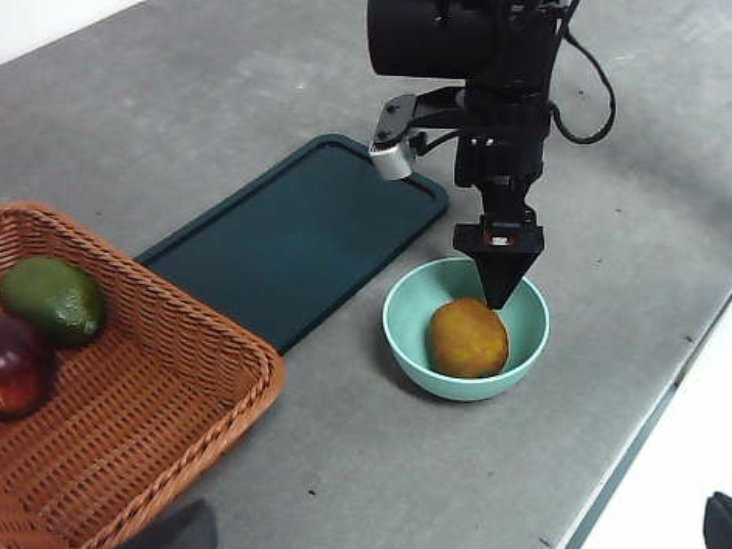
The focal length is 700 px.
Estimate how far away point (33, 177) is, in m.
0.659
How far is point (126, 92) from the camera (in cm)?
75.0
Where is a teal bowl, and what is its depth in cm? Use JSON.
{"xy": [445, 279], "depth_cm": 54.5}
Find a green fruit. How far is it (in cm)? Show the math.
Location: (45, 292)
Opposite edges: (11, 269), (98, 328)
Apparent size = √((98 - 11)² + (328 - 269)²) = 105 px
True size ≈ 7.3 cm
Depth = focal length × true size / apparent size = 700 × 7.3 / 105 = 48.7 cm
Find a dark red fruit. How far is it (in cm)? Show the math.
Location: (5, 362)
Opposite edges: (5, 317), (5, 419)
Apparent size = 419 - 317 = 102 px
True size ≈ 6.7 cm
Depth = focal length × true size / apparent size = 700 × 6.7 / 102 = 46.0 cm
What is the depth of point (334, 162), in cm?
68.8
